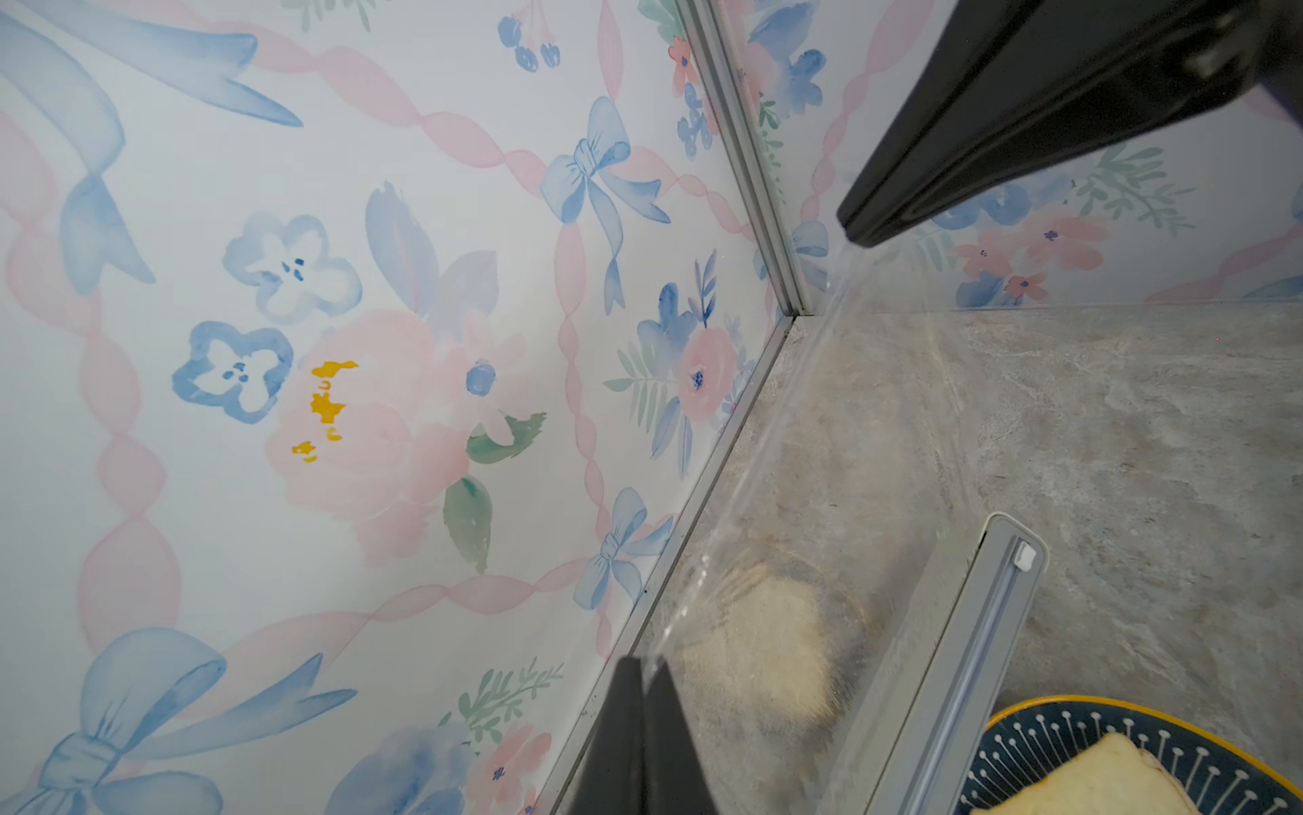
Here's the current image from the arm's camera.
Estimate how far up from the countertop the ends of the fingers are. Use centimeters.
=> 40.8
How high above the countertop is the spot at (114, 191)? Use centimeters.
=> 55.8
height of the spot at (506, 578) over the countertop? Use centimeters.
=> 18.8
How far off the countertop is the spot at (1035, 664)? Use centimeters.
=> 0.0
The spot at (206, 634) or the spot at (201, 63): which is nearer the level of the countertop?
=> spot at (206, 634)
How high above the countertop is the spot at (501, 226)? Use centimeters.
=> 40.7
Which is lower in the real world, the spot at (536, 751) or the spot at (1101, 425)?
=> spot at (1101, 425)
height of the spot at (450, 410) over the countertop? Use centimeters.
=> 33.7
